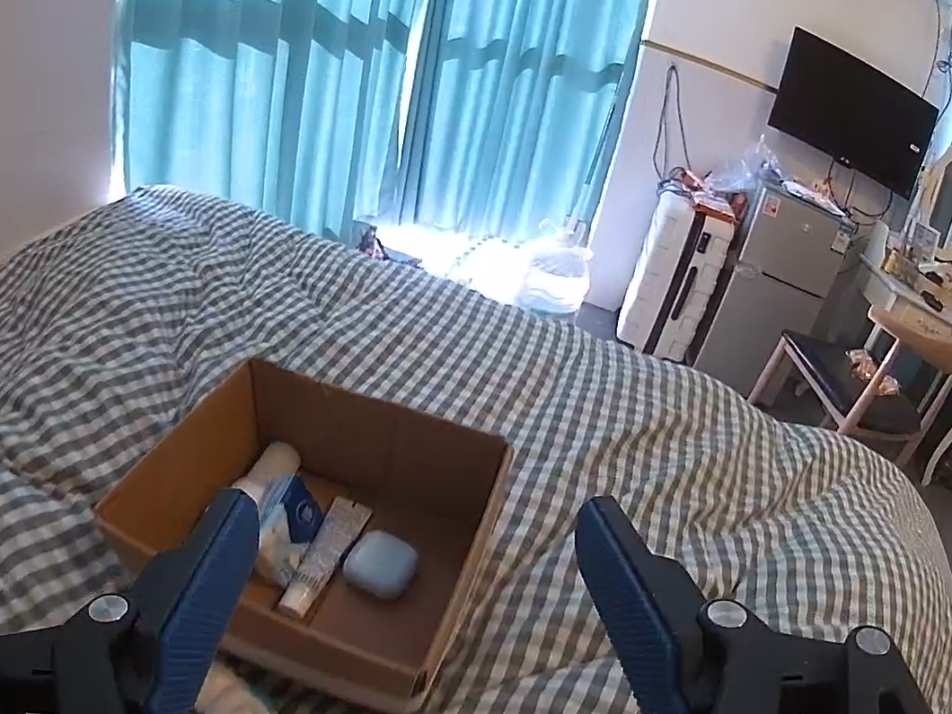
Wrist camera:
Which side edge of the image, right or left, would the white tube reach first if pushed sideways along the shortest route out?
Left.

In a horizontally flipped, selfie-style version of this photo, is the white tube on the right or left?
Right.

